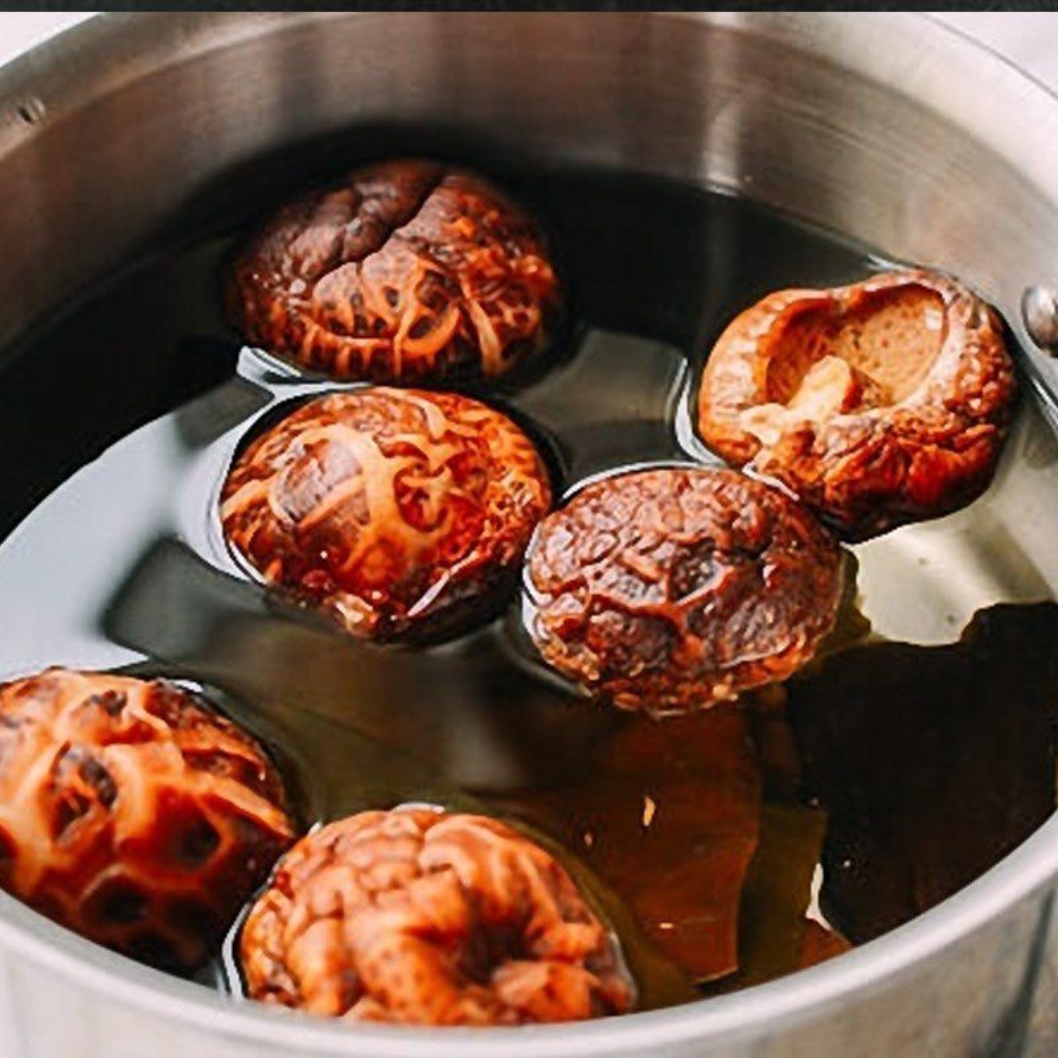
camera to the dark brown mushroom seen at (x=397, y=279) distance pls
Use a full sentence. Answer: The range from the camera to the dark brown mushroom seen at (x=397, y=279) is 64.3 centimeters.
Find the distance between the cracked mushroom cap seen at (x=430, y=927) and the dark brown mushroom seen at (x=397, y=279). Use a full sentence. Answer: A straight line from the cracked mushroom cap seen at (x=430, y=927) to the dark brown mushroom seen at (x=397, y=279) would be 14.2 centimeters long.
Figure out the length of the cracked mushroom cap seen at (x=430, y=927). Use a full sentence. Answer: Along its longest axis, the cracked mushroom cap seen at (x=430, y=927) measures 4.8 centimeters.
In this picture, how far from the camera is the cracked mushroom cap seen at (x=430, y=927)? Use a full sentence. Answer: From the viewpoint of this photo, the cracked mushroom cap seen at (x=430, y=927) is 53.4 centimeters away.
